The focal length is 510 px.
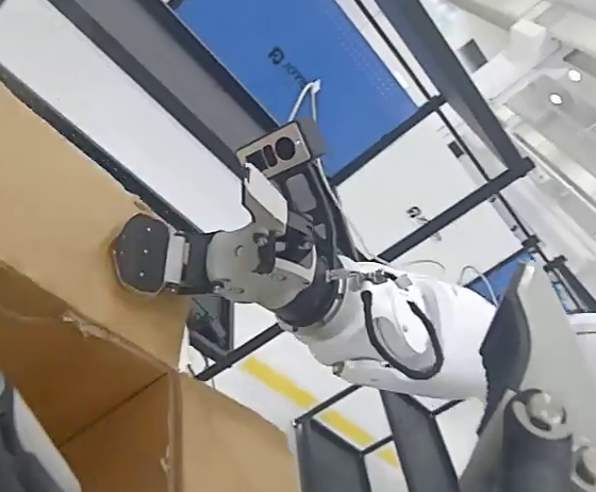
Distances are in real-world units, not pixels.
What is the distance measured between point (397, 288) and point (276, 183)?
13.4cm

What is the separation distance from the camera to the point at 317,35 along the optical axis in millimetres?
2782

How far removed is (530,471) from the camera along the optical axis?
0.076 meters

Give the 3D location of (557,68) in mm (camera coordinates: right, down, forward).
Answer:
(2643, -1807, 5279)

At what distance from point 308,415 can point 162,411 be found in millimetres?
1651

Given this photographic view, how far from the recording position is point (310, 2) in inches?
105.68

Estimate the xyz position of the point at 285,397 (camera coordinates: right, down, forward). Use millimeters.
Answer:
(-49, 603, 2028)

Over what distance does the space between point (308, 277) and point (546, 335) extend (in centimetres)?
25.6

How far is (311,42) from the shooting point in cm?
279.8

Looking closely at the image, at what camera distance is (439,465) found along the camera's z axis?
1653 mm

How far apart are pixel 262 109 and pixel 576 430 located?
3.487 feet

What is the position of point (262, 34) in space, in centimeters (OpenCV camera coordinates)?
(-19.4, -114.8, 275.2)

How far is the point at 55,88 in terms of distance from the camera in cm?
205.6

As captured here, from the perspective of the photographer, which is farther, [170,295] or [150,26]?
[150,26]

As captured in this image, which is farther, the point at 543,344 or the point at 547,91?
the point at 547,91

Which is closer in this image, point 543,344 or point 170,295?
point 543,344

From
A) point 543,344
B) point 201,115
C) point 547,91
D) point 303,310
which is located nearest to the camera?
point 543,344

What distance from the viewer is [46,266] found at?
0.300 metres

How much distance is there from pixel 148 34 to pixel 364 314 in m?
0.658

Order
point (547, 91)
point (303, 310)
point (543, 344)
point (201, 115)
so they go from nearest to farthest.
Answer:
point (543, 344) → point (303, 310) → point (201, 115) → point (547, 91)

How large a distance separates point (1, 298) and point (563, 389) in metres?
0.287

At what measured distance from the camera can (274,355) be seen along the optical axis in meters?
2.176

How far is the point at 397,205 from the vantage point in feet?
12.011
